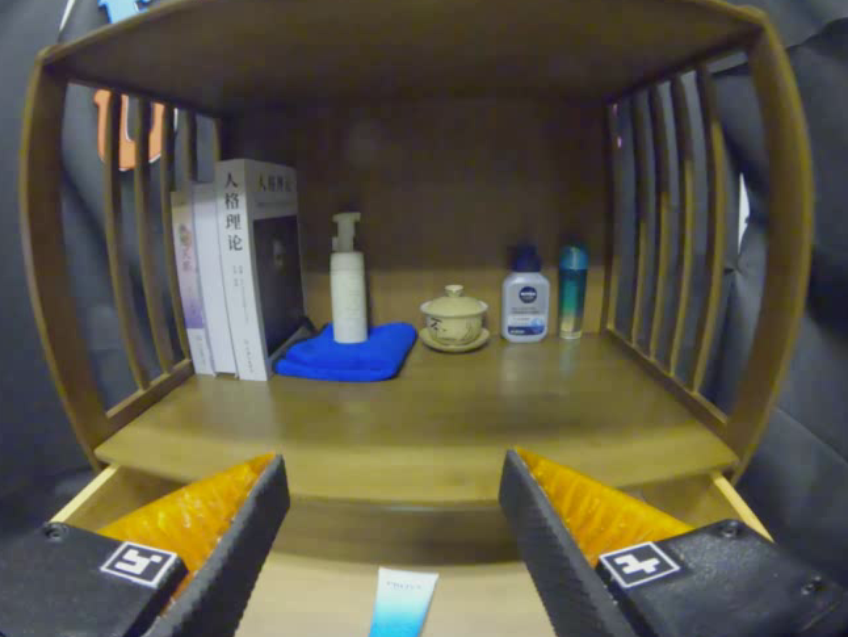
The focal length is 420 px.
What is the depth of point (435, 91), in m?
0.473
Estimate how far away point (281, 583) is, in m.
0.251
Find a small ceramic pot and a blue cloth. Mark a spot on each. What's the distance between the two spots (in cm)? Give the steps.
Small ceramic pot: at (452, 314), depth: about 50.0 cm
Blue cloth: at (318, 360), depth: about 46.4 cm
Gap in the image plane: about 16.4 cm
Depth gap = 50.0 - 46.4 = 3.6 cm
Straight-line distance = sqrt(gap in the image plane^2 + depth gap^2) = sqrt(16.4^2 + 3.6^2) = 16.8 cm
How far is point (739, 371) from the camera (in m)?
0.664
